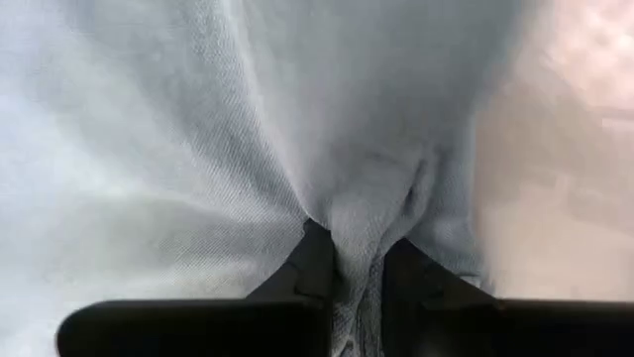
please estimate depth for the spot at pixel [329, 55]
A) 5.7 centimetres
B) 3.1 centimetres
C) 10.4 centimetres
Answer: C
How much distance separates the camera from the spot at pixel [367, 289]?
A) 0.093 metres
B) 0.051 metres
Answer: A
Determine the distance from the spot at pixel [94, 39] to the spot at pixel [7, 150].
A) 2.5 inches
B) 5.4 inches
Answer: A
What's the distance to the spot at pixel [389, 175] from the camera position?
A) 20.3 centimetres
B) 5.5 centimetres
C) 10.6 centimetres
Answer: C
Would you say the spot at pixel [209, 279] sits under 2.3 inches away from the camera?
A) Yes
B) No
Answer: B
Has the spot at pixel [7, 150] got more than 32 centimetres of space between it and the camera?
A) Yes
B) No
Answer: B
